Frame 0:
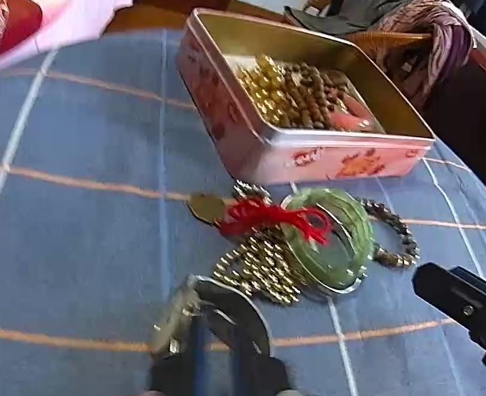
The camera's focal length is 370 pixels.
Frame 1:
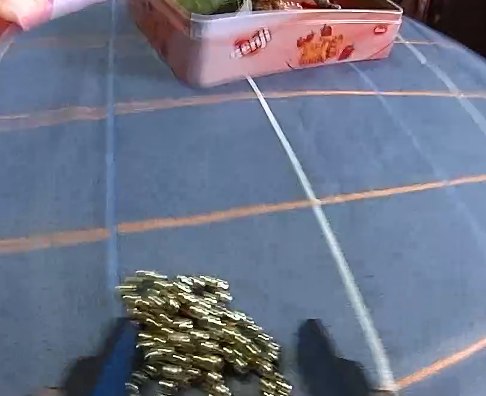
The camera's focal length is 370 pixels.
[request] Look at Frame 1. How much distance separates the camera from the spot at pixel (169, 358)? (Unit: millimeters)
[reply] Close to 108 millimetres.
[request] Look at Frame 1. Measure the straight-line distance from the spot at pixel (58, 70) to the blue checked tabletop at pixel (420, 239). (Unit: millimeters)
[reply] It's about 238 millimetres.
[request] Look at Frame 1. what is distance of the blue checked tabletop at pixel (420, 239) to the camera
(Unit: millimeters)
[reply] Roughly 158 millimetres from the viewpoint.
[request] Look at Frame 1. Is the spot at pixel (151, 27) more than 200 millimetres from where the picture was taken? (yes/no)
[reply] yes
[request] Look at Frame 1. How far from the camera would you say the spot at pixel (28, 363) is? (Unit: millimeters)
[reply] I'd estimate 98 millimetres.
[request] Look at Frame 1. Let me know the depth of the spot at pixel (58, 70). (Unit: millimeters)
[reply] I'd say 216 millimetres.
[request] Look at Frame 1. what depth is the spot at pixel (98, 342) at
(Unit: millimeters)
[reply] 109 millimetres or so.
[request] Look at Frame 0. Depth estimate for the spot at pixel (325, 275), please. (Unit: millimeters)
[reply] 188 millimetres from the camera.
